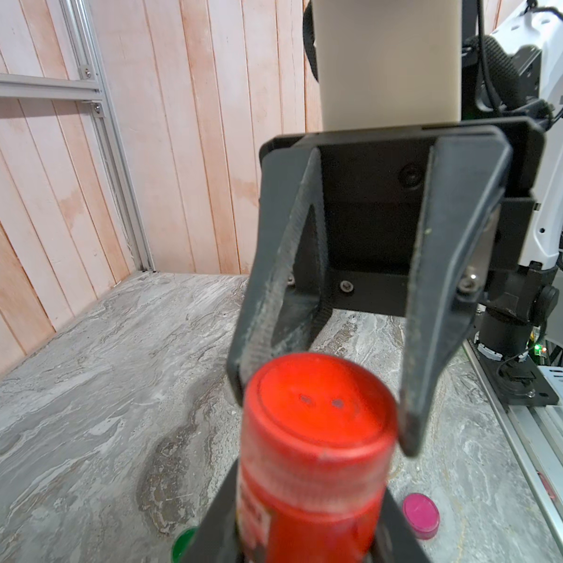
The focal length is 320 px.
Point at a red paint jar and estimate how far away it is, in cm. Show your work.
Pixel: (320, 409)
Edges: (241, 454), (389, 465)
Apparent size = √((389 − 241)² + (465 − 454)²) = 148 px
Physical size ≈ 2.9 cm
Depth = focal length × physical size ÷ apparent size = 320 × 2.9 ÷ 148 = 6.3 cm
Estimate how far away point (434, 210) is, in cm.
7.8
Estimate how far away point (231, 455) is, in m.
0.355
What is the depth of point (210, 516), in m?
0.067
